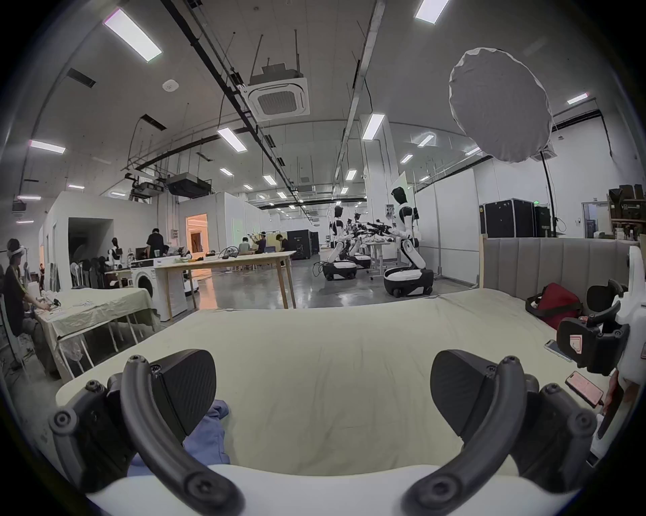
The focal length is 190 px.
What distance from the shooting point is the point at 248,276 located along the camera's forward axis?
529.8cm

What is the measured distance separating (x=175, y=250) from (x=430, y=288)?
197.64 inches

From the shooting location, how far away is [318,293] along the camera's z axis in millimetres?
3132

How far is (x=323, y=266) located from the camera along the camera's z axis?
3.855 metres

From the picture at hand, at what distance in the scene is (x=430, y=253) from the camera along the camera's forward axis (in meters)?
3.394

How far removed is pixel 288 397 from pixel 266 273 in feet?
18.116

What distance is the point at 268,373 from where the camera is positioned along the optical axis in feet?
1.667

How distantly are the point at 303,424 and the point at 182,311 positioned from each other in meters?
2.813

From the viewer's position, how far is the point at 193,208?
6176 mm

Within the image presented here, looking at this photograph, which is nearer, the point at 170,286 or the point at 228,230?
the point at 170,286

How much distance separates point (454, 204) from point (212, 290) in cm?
501.6

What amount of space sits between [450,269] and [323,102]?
5.354 metres

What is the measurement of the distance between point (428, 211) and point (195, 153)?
26.999ft

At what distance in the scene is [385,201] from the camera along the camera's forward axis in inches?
219.47

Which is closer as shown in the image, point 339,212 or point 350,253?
point 339,212

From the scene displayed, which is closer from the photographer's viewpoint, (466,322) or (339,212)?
(466,322)

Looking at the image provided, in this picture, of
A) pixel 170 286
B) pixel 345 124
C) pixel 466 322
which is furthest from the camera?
pixel 345 124

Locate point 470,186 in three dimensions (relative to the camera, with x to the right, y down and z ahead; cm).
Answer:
(212.8, -104.4, 209.7)

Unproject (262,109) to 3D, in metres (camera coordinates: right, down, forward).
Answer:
(-1.031, -2.561, 2.513)

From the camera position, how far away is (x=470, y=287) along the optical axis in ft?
7.439

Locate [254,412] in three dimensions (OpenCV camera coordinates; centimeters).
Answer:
(-16.5, 36.9, 34.2)

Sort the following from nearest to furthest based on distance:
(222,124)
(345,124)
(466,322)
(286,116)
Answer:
(466,322) → (286,116) → (222,124) → (345,124)

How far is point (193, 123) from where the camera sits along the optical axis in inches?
143.61
